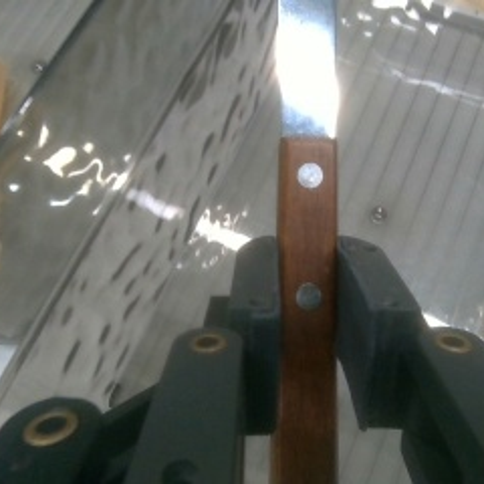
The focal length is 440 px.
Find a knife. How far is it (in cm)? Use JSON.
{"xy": [305, 41], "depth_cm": 8.6}
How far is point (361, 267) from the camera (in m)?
0.078
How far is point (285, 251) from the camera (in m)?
0.083
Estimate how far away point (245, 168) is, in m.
0.212
